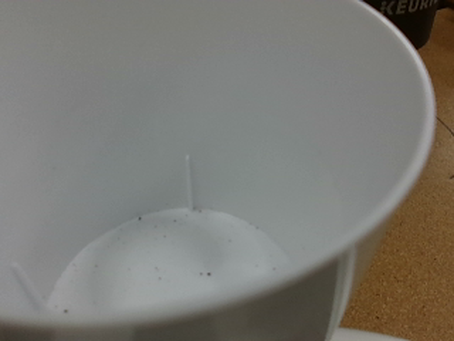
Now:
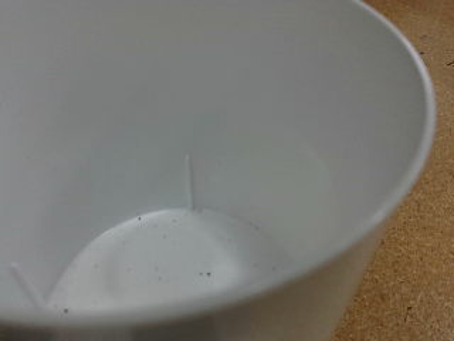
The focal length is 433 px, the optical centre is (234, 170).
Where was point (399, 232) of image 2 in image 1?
[433, 224]
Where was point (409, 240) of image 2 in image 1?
[438, 228]
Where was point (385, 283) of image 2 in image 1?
[423, 246]
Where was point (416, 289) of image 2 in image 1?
[439, 249]
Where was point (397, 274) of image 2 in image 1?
[430, 243]
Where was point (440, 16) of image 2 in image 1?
out of view
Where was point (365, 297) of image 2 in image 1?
[412, 251]
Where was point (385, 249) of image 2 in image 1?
[424, 231]
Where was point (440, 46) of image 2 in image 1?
out of view
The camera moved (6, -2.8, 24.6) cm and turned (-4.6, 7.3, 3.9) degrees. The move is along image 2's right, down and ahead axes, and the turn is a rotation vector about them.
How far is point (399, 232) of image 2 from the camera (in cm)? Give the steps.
Same point in image 1: (433, 224)
Lens distortion: small
With the camera's turn undone = (433, 224) rotated by (4.6, -7.3, -3.9) degrees = (371, 176)
Shift in y = 176 − 232 = -56 px
Pixels from centre = 176 − 170 = 6 px
Depth = (focal length × move down − pixels from centre × move ahead) / shift = (433 × (-2.8) − 6 × 24.6) / (-56) = (-1212.4 − 147.6) / (-56) = -1360 / (-56) = 24.3 cm
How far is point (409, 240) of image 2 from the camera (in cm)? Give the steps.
Same point in image 1: (438, 228)
Lens distortion: small
With the camera's turn undone = (438, 228) rotated by (4.6, -7.3, -3.9) degrees = (375, 180)
Shift in y = 180 − 240 = -60 px
Pixels from centre = 180 − 170 = 10 px
Depth = (focal length × move down − pixels from centre × move ahead) / shift = (433 × (-2.8) − 10 × 24.6) / (-60) = (-1212.4 − 246) / (-60) = -1458.4 / (-60) = 24.3 cm
